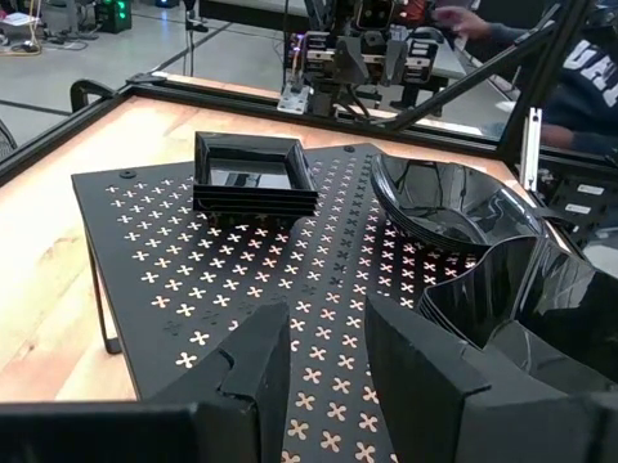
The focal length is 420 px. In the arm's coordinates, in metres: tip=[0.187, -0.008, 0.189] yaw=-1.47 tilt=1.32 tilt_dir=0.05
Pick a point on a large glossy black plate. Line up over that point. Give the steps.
Large glossy black plate: at (453, 207)
Where the gripper would land: below the image
Gap right in the image ≈ 0.097 m
Gap up in the image ≈ 0.132 m
Image right, in the arm's axes = (cos(yaw), sin(yaw)) = (cos(-1.47), sin(-1.47)) = (0.101, -0.995)
Image up, in the arm's axes = (-sin(yaw), cos(yaw)) = (0.995, 0.101)
Move = gap right × image right + gap up × image up = 0.097 × (0.101, -0.995) + 0.132 × (0.995, 0.101) = (0.141, -0.083) m
Goal = tip + move = (0.187, -0.008) + (0.141, -0.083) = (0.328, -0.091) m
Distance to move = √(0.141² + (-0.083)²) = 0.164 m
Lined up to begin with (within 0.02 m)? 0.164 ≥ 0.02, so no
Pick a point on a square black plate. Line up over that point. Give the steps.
Square black plate: at (247, 165)
Where the gripper would land: below the image
Gap right in the image ≈ -0.026 m
Gap up in the image ≈ 0.146 m
Image right, in the arm's axes = (cos(yaw), sin(yaw)) = (cos(-1.47), sin(-1.47)) = (0.101, -0.995)
Image up, in the arm's axes = (-sin(yaw), cos(yaw)) = (0.995, 0.101)
Move = gap right × image right + gap up × image up = -0.026 × (0.101, -0.995) + 0.146 × (0.995, 0.101) = (0.143, 0.041) m
Goal = tip + move = (0.187, -0.008) + (0.143, 0.041) = (0.330, 0.033) m
Distance to move = √(0.143² + 0.041²) = 0.149 m
Lined up to begin with (within 0.02 m)? 0.149 ≥ 0.02, so no
